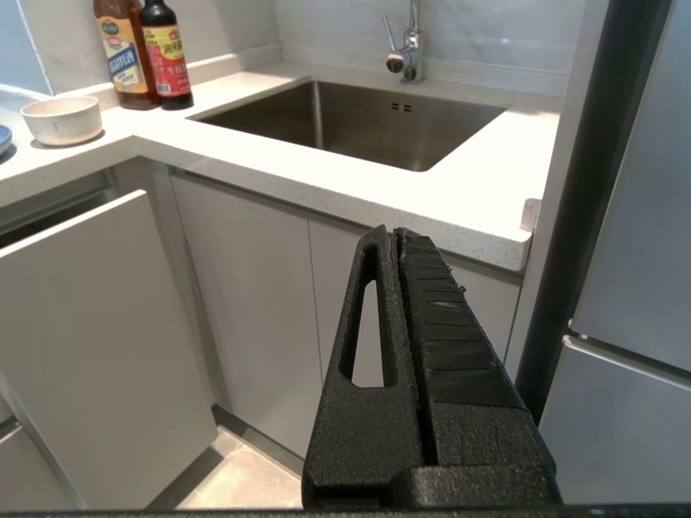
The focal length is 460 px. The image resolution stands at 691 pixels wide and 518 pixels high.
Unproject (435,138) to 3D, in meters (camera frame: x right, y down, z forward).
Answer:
(0.194, -0.259, 0.988)

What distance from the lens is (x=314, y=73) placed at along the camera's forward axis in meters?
1.123

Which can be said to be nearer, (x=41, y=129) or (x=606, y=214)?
(x=606, y=214)

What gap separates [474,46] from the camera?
0.943 m

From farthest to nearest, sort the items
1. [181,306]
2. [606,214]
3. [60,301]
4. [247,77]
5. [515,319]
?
1. [247,77]
2. [181,306]
3. [60,301]
4. [515,319]
5. [606,214]

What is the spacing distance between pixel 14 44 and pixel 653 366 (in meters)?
1.065

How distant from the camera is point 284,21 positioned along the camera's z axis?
45.89 inches

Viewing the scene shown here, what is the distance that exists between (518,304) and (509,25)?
62.6 cm

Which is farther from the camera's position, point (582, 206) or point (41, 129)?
point (41, 129)

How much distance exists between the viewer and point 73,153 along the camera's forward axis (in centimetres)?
71.7

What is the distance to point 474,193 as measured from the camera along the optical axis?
55.6cm

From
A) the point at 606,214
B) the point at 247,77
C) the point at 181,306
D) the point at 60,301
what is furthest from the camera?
the point at 247,77

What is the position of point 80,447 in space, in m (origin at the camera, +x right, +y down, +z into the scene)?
(-0.458, 0.327, 0.798)

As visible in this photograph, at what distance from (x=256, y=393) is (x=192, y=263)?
33.7cm

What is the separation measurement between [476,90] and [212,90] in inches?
22.17

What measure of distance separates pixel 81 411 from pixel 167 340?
182mm

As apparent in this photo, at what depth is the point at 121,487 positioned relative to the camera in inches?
35.33

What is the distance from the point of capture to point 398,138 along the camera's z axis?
104.5cm

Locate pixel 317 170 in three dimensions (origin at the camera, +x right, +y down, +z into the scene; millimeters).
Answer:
(-39, -120, 630)

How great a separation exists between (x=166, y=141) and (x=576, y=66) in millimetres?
601

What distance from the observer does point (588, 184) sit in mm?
431

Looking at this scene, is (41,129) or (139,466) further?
(139,466)

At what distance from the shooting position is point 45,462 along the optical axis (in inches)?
32.75
